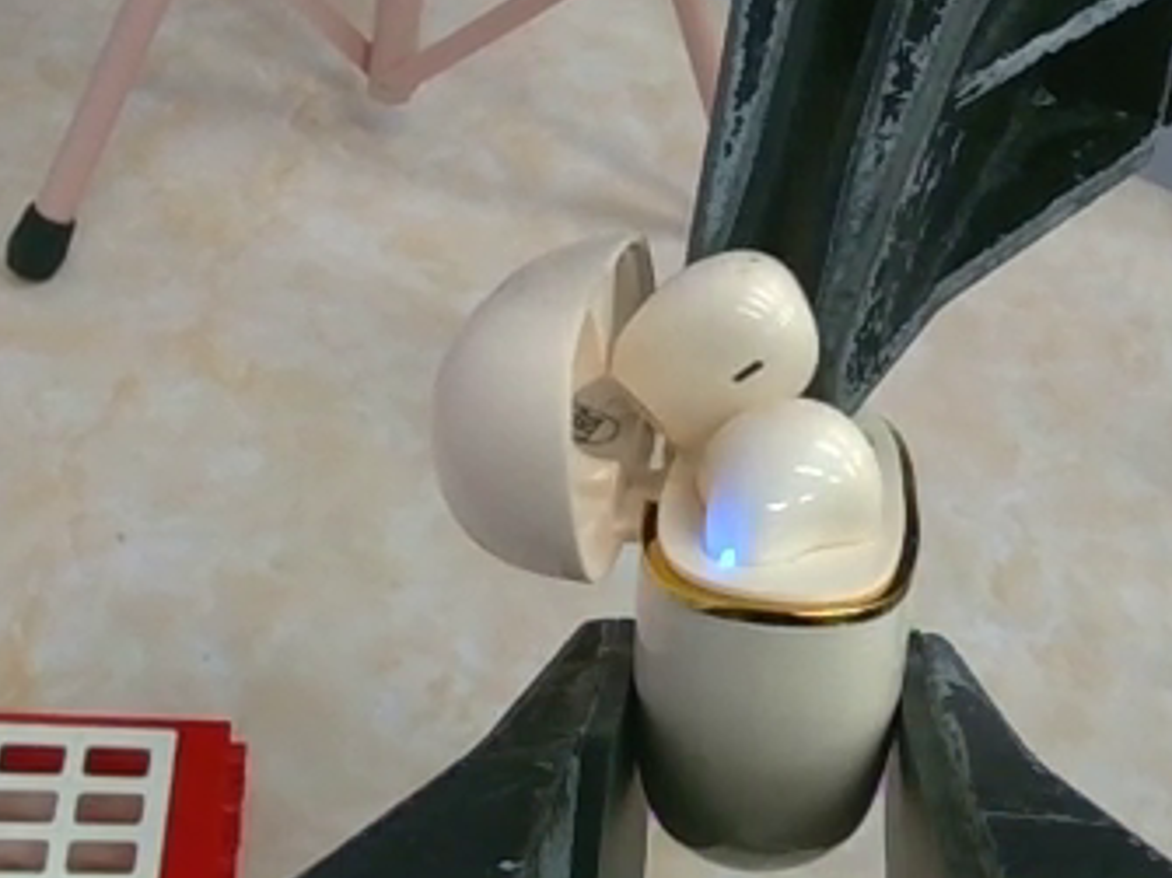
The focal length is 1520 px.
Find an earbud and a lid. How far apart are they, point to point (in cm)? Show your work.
Earbud: at (718, 337), depth ≈ 12.3 cm
Lid: at (544, 439), depth ≈ 11.2 cm
Offset across the image ≈ 1.5 cm
Depth offset = 12.3 − 11.2 = 1.1 cm
Total distance = √(offset across the image² + depth offset²) = √(1.5² + 1.1²) = 1.9 cm
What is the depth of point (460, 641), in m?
0.509
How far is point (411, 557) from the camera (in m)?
0.525
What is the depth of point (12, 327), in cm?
54.4
